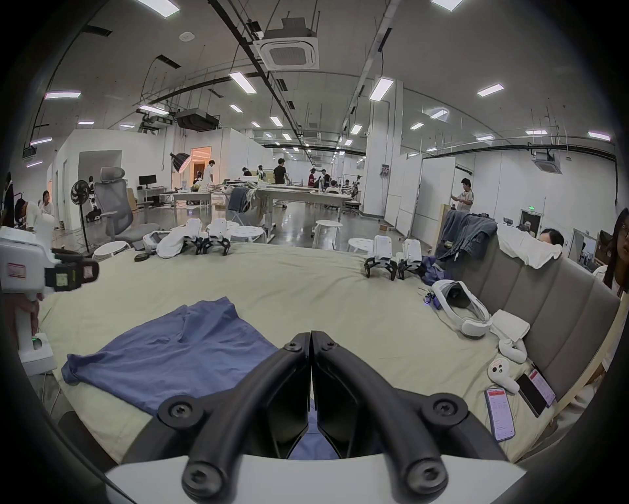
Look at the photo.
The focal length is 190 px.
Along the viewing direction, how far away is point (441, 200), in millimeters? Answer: 2780 millimeters
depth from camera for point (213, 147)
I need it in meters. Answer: 5.726 meters
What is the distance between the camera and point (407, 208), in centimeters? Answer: 366.6 centimeters
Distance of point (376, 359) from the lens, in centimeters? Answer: 38.9 centimeters
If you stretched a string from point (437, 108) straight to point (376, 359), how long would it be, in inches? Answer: 333.9 inches
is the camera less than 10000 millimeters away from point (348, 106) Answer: Yes
